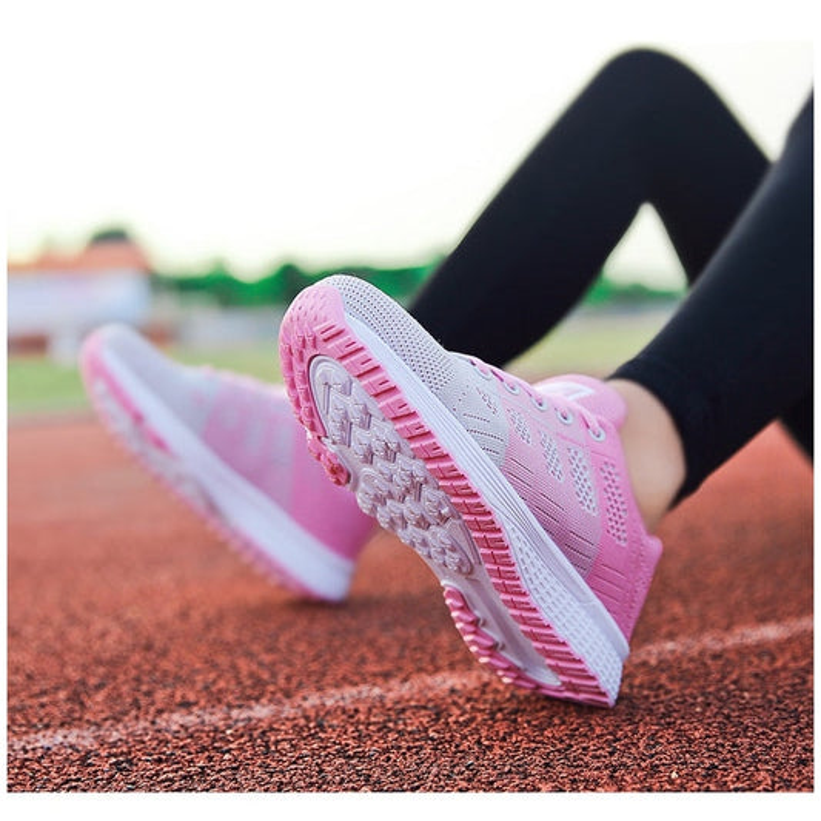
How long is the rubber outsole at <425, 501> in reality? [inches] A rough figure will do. about 9 inches
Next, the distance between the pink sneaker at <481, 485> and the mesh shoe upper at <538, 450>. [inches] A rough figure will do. about 2 inches
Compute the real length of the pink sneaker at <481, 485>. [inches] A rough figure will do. about 9 inches
